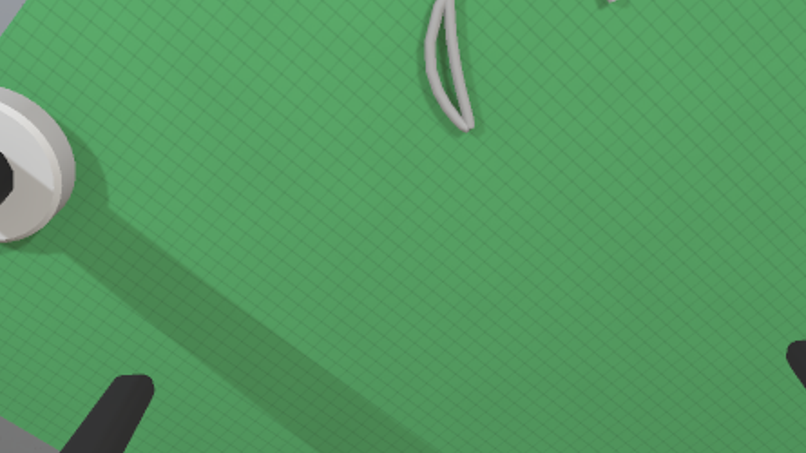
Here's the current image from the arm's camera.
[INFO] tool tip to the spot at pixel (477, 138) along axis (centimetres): 29
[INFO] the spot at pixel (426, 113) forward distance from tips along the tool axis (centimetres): 28
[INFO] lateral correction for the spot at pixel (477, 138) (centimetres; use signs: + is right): 2
